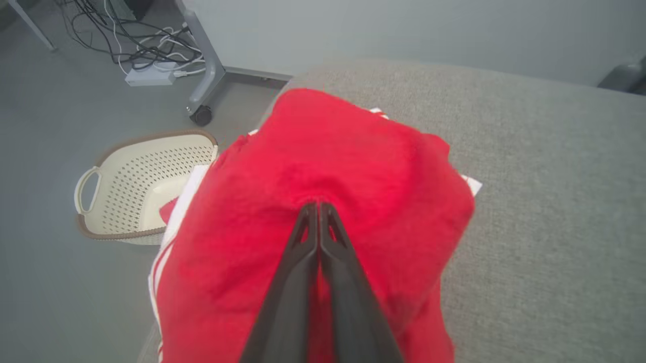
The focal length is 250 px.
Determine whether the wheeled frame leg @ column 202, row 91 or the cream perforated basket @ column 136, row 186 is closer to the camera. The cream perforated basket
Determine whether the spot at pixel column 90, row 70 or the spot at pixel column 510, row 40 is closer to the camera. The spot at pixel column 510, row 40
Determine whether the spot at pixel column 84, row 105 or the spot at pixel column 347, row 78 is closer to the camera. The spot at pixel column 347, row 78
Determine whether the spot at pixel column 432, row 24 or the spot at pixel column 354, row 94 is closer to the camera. The spot at pixel column 354, row 94
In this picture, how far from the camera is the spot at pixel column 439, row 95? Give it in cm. 23.9cm
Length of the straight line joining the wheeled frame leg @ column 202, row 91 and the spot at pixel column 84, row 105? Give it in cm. 55.2cm
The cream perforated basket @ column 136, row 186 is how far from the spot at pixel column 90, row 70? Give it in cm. 78.0cm
